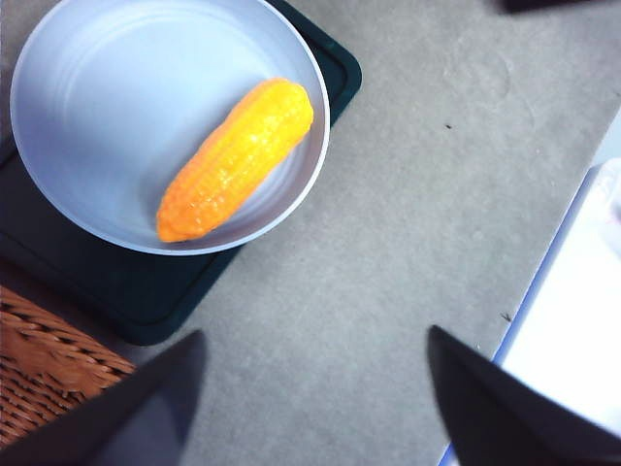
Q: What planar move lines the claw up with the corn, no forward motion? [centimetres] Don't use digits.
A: left: five centimetres, then up: two centimetres
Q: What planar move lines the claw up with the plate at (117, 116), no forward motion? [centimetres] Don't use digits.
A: left: fourteen centimetres, then up: four centimetres
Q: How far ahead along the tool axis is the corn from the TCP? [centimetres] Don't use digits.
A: seventeen centimetres
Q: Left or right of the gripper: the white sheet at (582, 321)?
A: right
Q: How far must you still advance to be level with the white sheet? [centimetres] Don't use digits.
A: twenty-one centimetres
